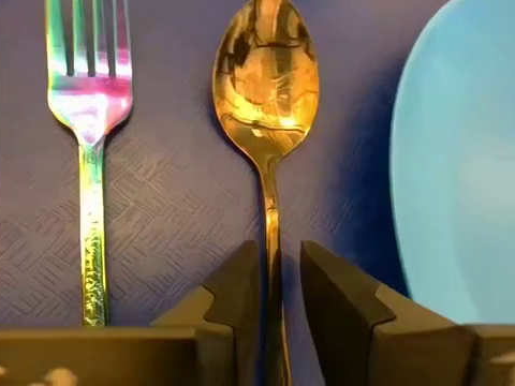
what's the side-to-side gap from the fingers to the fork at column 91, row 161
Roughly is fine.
Left by 5 centimetres.
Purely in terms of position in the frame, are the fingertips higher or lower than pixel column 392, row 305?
Higher.
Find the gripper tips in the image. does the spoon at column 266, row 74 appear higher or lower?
Higher.
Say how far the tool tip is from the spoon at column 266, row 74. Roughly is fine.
6 centimetres.
